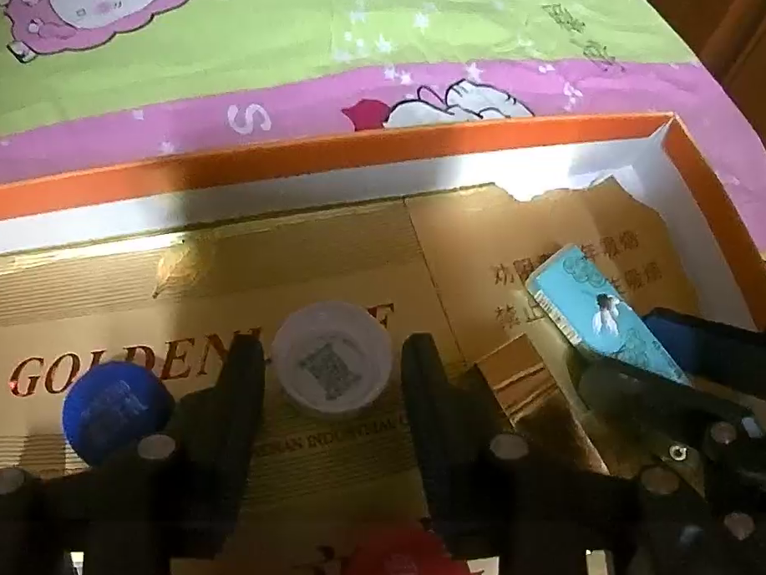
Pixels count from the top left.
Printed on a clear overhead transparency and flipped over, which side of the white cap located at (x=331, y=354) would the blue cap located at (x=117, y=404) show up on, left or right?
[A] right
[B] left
A
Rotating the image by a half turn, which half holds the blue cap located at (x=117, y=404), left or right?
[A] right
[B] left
A
